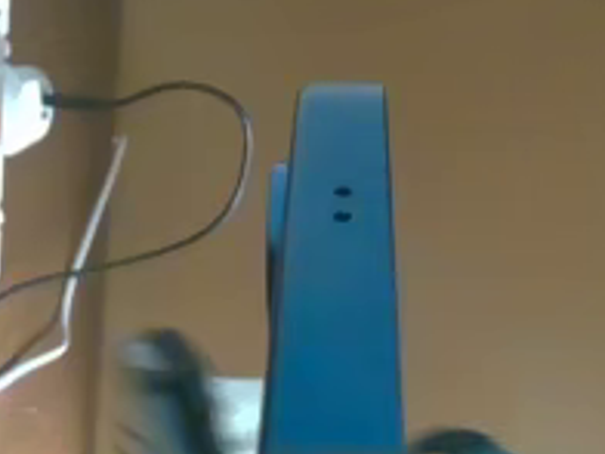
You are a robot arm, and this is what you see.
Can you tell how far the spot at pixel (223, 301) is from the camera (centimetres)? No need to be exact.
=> Roughly 104 cm from the viewpoint.
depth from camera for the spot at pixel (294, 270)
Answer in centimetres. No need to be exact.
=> Its depth is about 10 cm.
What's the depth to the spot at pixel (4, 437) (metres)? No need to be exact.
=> It's roughly 0.81 m from the lens.
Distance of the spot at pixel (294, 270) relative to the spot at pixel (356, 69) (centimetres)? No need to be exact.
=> They're about 88 cm apart.
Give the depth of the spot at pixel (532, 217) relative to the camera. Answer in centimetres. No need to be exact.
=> Roughly 97 cm.
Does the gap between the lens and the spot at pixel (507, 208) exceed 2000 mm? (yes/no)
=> No.
